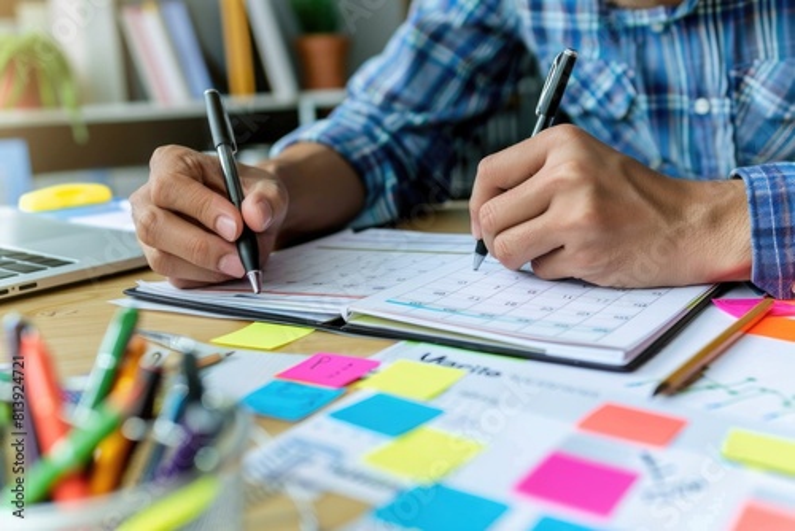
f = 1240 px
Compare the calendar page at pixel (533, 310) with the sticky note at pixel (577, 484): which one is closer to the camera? the sticky note
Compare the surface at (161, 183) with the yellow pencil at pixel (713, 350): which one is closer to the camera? the yellow pencil at pixel (713, 350)
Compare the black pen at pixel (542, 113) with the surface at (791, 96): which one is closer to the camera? the black pen at pixel (542, 113)
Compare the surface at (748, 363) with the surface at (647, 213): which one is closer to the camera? the surface at (748, 363)
